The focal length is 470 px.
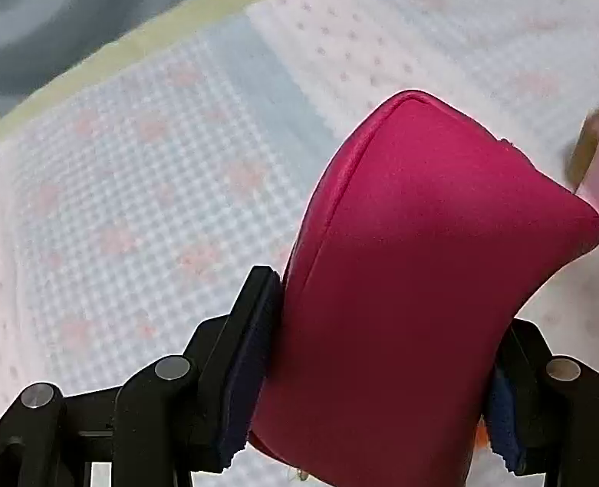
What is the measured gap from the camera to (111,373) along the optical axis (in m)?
0.39

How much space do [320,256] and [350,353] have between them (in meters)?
0.02

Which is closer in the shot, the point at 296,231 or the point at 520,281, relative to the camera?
the point at 520,281

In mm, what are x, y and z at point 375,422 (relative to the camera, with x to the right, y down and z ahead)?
(15, 39, 95)

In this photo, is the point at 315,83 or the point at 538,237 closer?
the point at 538,237

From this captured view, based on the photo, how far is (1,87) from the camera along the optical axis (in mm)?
759

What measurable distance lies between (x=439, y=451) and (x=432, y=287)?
0.128 feet

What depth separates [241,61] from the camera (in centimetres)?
52.4

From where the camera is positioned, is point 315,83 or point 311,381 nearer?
point 311,381

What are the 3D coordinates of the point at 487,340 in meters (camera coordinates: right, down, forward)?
(0.036, 0.020, 0.086)

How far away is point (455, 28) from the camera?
469 mm

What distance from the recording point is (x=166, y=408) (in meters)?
0.07

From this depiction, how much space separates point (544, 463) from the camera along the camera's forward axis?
6.5 centimetres

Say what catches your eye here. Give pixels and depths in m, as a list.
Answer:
- magenta pouch (407, 296): 0.088 m

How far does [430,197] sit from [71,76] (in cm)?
68.1

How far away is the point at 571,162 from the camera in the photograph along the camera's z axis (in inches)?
14.20

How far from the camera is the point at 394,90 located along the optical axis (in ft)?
1.48
